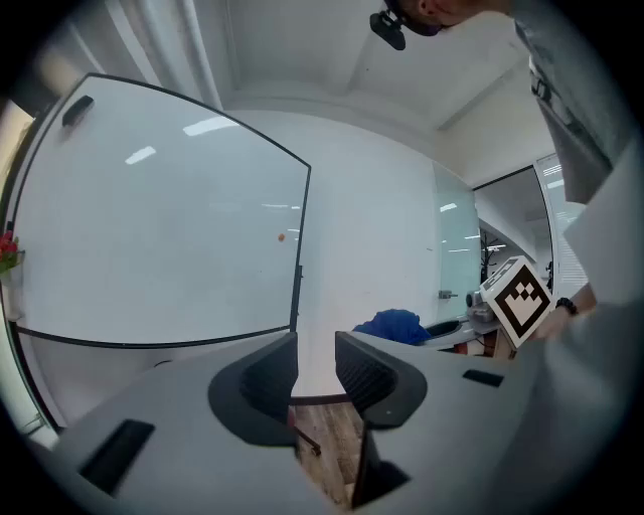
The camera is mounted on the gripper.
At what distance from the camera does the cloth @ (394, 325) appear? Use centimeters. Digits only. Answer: 18.5
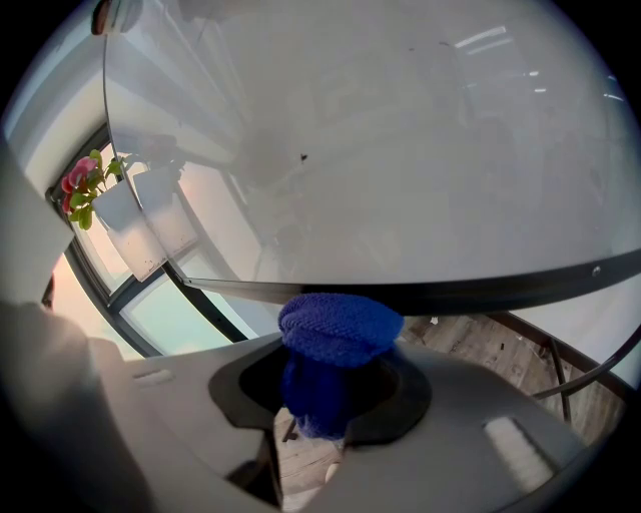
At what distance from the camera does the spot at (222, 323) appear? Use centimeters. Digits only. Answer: 34.7
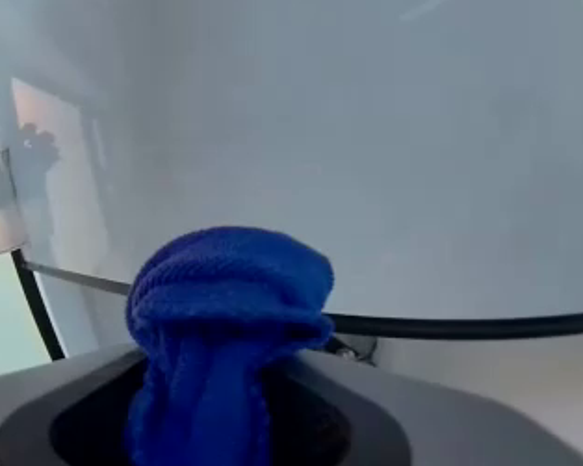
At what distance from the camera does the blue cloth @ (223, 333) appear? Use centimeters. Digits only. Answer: 7.7
